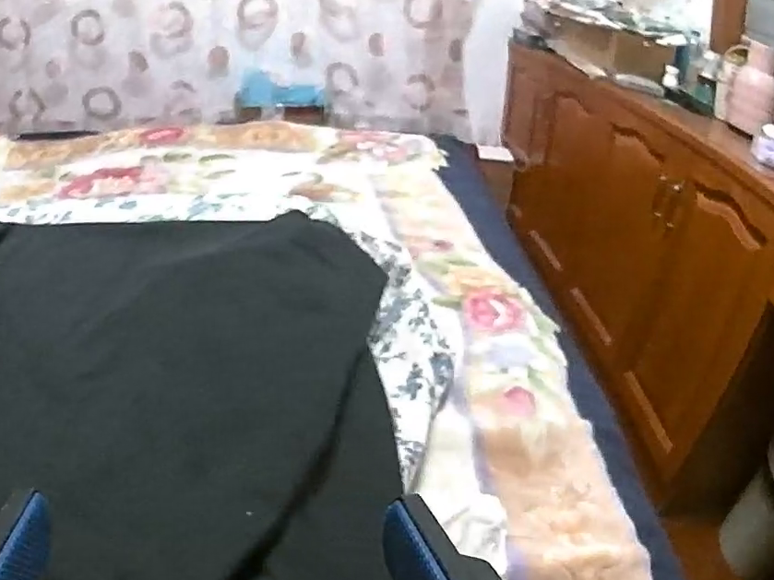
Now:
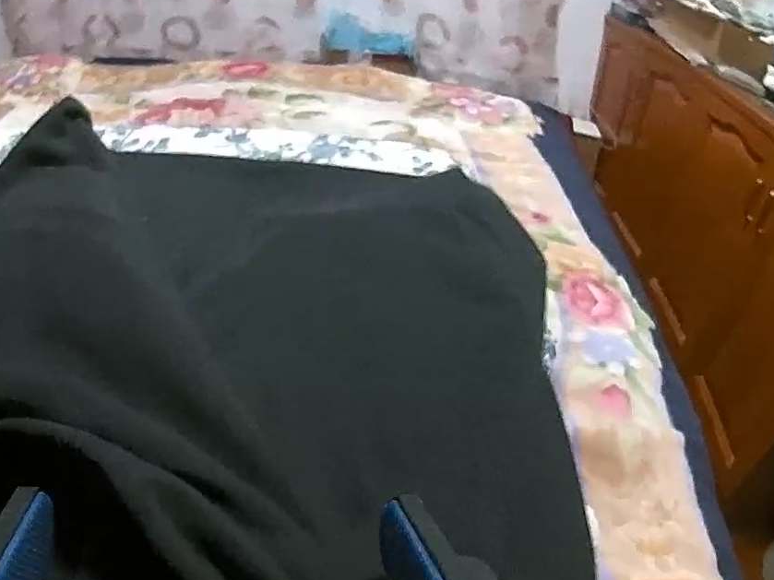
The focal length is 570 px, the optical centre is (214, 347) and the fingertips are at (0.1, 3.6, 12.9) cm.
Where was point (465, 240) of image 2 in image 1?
[297, 267]
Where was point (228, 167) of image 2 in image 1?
[117, 231]
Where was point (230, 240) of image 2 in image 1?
[116, 288]
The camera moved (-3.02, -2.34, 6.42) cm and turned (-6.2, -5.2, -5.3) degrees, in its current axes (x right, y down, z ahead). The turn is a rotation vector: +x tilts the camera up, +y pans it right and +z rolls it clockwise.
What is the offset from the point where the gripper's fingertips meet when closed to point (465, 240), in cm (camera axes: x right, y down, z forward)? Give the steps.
In image 1: (297, 267)
Lens distortion: too large to triangulate
Estimated depth ≈ 21.4 cm
Right of the camera ≈ 10.2 cm
Down from the camera ≈ -4.4 cm
Offset = (right, down, depth) - fingertips = (10.2, -4.4, 21.4) - (0.1, 3.6, 12.9) = (10.1, -8.0, 8.5) cm
Would the fingertips close on that exact spot? no
